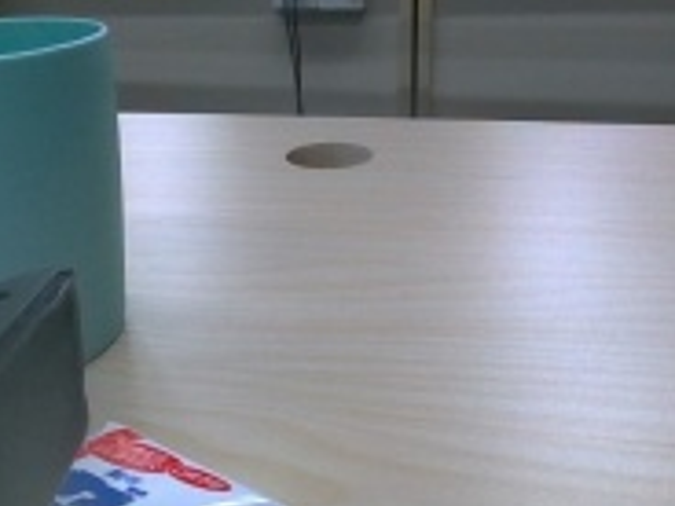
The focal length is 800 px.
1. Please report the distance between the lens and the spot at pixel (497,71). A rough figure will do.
147 cm
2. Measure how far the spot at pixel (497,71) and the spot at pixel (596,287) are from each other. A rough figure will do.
124 cm
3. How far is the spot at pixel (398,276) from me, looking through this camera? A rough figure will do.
31 cm
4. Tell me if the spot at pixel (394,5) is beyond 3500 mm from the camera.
no
